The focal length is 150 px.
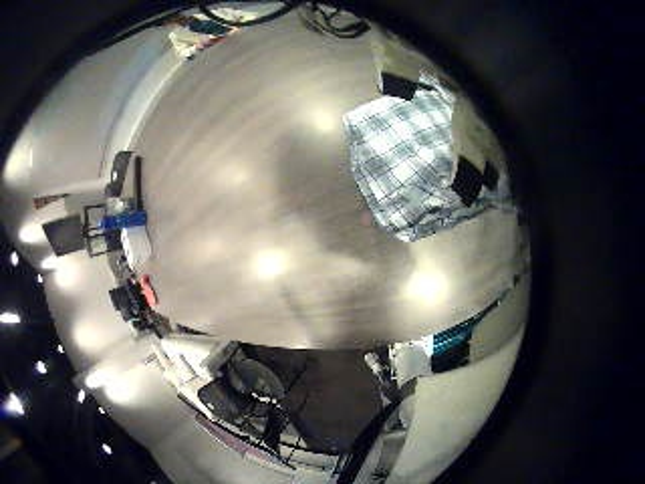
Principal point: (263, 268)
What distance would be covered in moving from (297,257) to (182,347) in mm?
1942

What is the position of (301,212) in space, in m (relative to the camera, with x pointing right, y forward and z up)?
(0.071, 0.260, 0.102)

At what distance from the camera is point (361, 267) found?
23.1 cm

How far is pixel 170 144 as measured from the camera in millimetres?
400

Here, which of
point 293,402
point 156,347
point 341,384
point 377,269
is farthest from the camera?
point 156,347

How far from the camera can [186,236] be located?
17.97 inches

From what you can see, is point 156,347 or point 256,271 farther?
point 156,347

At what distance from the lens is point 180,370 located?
1.847m

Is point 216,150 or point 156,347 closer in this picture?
point 216,150

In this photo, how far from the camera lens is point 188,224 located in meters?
0.435

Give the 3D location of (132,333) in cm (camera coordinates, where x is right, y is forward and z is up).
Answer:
(-367.3, 319.1, -184.8)

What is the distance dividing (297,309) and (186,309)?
1.617 feet

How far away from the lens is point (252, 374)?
1075 mm

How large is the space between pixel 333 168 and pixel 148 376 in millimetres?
5237

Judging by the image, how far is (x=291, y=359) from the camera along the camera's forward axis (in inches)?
53.90

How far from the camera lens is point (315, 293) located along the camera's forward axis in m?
0.288

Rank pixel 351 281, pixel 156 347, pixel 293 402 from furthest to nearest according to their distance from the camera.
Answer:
pixel 156 347 → pixel 293 402 → pixel 351 281

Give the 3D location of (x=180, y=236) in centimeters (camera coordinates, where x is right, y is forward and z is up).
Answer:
(-28.1, 47.5, 10.9)

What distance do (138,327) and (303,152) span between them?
202.84 inches

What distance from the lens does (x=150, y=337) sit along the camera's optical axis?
3483 millimetres

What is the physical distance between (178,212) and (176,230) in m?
0.067

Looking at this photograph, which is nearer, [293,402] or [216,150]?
[216,150]

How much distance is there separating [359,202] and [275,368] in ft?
5.946
